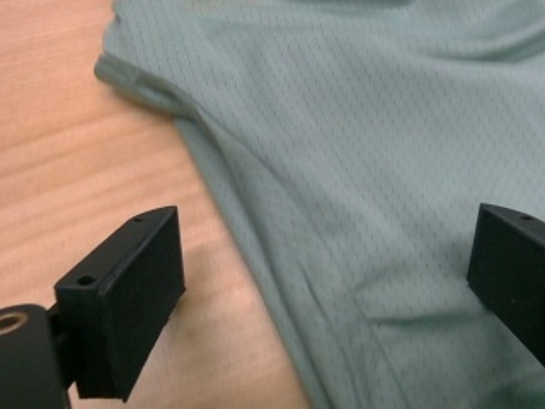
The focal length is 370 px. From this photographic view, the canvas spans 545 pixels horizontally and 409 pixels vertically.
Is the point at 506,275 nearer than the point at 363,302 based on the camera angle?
Yes

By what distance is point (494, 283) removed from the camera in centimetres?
8.1

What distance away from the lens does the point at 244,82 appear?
5.20 inches

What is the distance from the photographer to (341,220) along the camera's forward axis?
0.11m

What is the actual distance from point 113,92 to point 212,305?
0.09 metres

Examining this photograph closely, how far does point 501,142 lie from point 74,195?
14.2 centimetres

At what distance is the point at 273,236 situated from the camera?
0.11m

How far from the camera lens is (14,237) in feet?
0.38

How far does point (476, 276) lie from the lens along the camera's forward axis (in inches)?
3.42

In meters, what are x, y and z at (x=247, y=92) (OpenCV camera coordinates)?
(-0.008, -0.039, 0.129)

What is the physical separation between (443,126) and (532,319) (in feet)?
0.24

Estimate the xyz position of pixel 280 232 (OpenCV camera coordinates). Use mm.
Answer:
(2, 8, 108)

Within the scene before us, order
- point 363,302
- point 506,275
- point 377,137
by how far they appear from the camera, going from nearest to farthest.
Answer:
point 506,275 → point 363,302 → point 377,137

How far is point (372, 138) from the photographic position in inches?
4.78

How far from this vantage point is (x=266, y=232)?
4.24 inches

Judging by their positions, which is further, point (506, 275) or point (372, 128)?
point (372, 128)

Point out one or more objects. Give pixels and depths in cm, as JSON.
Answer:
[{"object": "shirt", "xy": [404, 145], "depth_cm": 12.1}]

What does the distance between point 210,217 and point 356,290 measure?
0.05 m
